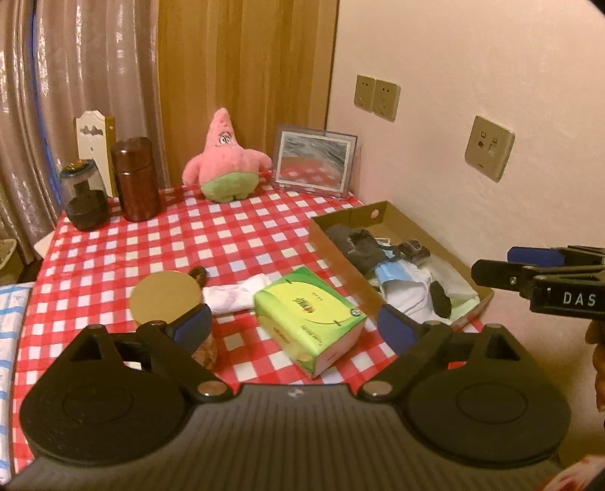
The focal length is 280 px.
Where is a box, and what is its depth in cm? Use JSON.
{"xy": [309, 319], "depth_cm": 34.7}
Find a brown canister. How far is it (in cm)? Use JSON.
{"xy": [131, 156], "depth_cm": 54.8}
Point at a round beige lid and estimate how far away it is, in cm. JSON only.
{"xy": [165, 295], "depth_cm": 30.5}
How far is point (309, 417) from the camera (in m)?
0.051
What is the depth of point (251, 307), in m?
0.449
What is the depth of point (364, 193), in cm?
75.3
